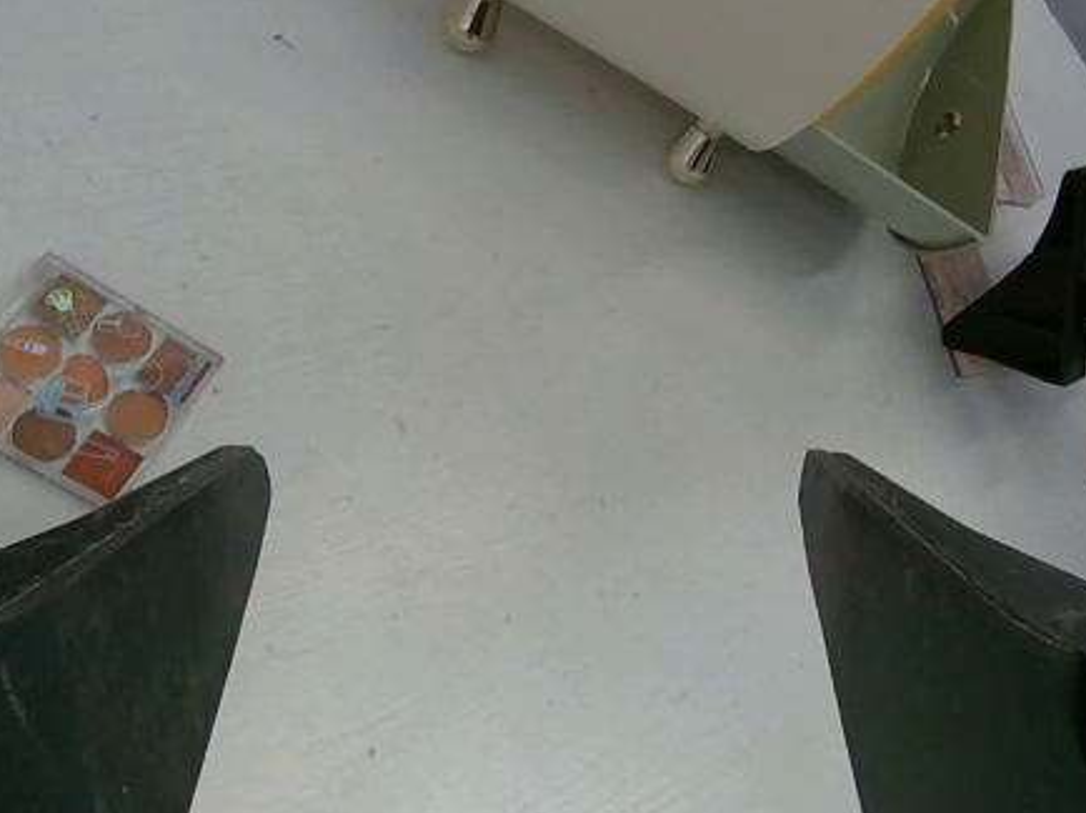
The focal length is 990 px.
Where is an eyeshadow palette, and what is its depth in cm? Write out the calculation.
Position in the image: (78, 383)
Opposite edges: (19, 461), (121, 295)
Apparent size = √((121 − 19)² + (461 − 295)²) = 195 px
True size ≈ 6.8 cm
Distance from the camera = focal length × true size / apparent size = 990 × 6.8 / 195 = 34.5 cm
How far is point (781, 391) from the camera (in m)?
0.472
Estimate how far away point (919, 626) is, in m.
0.100
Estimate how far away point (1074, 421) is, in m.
0.557
